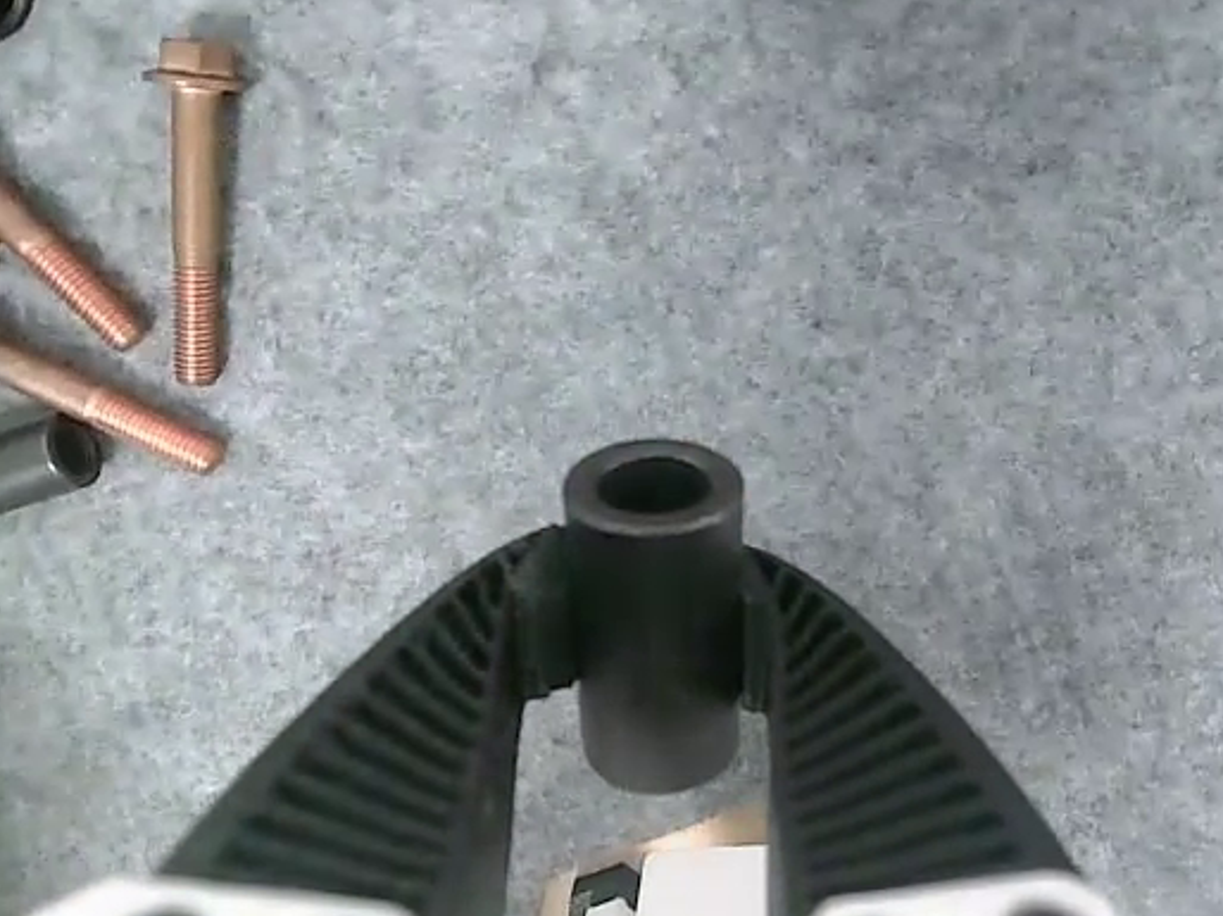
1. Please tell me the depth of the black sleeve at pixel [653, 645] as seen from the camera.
About 11.9 cm.
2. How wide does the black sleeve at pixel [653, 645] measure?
About 2.6 cm.
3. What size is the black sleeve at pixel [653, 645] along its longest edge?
About 4.3 cm.
